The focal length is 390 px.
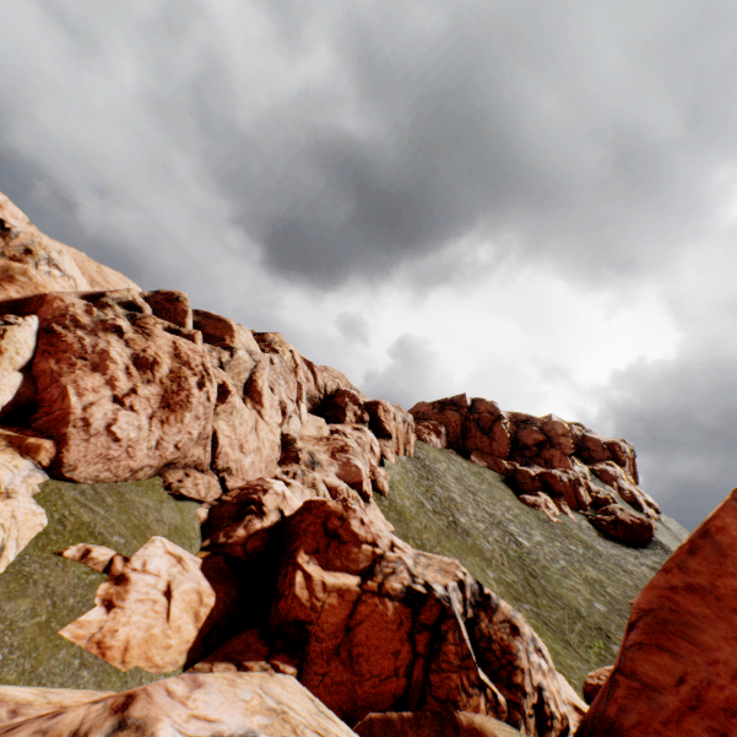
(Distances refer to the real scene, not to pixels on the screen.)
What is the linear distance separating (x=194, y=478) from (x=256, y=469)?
5061 millimetres

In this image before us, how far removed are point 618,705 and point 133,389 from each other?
750 inches

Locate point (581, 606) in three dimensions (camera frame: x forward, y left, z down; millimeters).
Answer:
(32009, -17662, 19758)

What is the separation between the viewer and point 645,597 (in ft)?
45.6

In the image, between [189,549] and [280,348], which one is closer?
[189,549]

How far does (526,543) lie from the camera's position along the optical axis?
3992 centimetres

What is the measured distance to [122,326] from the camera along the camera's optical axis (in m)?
16.4

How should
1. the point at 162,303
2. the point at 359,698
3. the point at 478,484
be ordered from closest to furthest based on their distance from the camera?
the point at 359,698 < the point at 162,303 < the point at 478,484

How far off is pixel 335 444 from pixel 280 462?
589 centimetres

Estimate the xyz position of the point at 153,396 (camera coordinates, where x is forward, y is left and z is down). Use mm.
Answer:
(15059, 8208, 1125)

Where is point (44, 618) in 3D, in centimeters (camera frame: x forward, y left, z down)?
(891, 739, 574)

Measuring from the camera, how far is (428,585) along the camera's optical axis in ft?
43.6

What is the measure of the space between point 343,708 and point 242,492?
883cm

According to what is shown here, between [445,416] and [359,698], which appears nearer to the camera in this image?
[359,698]

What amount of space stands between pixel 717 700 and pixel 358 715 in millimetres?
10337

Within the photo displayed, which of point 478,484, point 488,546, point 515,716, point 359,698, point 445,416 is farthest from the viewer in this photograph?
point 445,416

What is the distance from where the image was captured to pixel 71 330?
50.7 ft

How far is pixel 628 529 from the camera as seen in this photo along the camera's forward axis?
5130 centimetres

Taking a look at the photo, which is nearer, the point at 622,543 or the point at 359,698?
the point at 359,698

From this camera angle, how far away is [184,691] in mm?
5924

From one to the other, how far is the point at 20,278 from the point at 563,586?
42664 mm

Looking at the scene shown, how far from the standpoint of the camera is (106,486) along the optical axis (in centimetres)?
1280

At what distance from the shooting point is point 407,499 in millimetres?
35437
